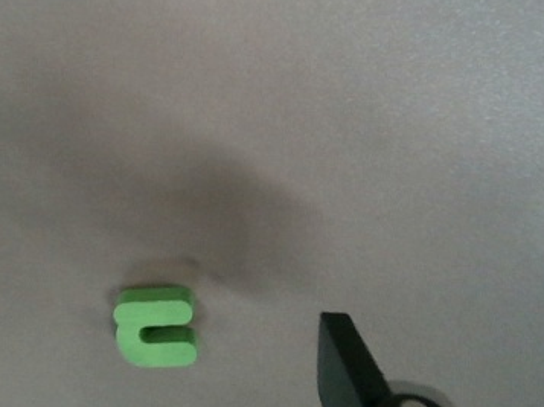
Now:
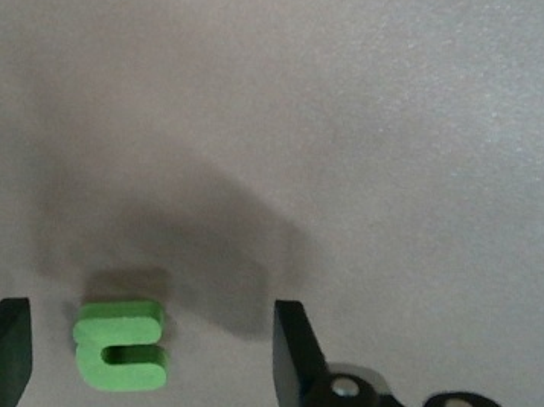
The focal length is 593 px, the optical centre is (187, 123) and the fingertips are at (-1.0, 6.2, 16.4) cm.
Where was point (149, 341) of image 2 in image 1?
[182, 322]
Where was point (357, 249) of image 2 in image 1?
[365, 238]
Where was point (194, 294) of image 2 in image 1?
[219, 279]
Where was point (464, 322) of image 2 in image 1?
[463, 304]
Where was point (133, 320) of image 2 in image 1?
[166, 304]
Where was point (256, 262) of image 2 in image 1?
[275, 249]
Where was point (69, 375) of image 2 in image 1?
[109, 354]
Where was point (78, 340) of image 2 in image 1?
[118, 321]
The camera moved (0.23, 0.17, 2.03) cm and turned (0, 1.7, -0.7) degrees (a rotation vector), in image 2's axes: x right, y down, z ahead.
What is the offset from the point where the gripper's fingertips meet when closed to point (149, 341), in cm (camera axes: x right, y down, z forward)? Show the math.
Match in image 1: (182, 322)
Lens distortion: small
Corrected for the turn = (182, 322) rotated by (0, -1.7, 0.7) degrees = (162, 322)
Shift in y = 322 − 341 = -19 px
Pixels from centre = 322 − 123 = 199 px
Depth = (focal length × move down − pixels from centre × move ahead) / shift = (593 × 0.17 − 199 × 2.03) / (-19) = (100.81 − 403.97) / (-19) = -303.16 / (-19) = 16.0 cm
Right of the camera = (x − centre x) × depth / focal length = (149 − 187) × 16.0 / 593 = -1.0 cm
Down from the camera = (y − centre y) × depth / focal length = (341 − 123) × 16.0 / 593 = 5.9 cm
Offset = (right, down, depth) − fingertips = (-1.0, 5.9, 16.0) − (-1.0, 6.2, 16.4) = (0.0, -0.3, -0.4) cm
Is that point where the fingertips would close? yes
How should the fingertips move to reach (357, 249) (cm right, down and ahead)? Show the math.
Match in image 1: (365, 238)
Lens distortion: small, but the parallax is too slight for a reliable depth
Estimated depth ≈ 15.7 cm
Right of the camera = (x − centre x) × depth / focal length = (357 − 187) × 15.7 / 593 = 4.5 cm
Down from the camera = (y − centre y) × depth / focal length = (249 − 123) × 15.7 / 593 = 3.3 cm
Offset = (right, down, depth) − fingertips = (4.5, 3.3, 15.7) − (-1.0, 6.2, 16.4) = (5.5, -2.9, -0.7) cm
Is that point where the fingertips would close? no
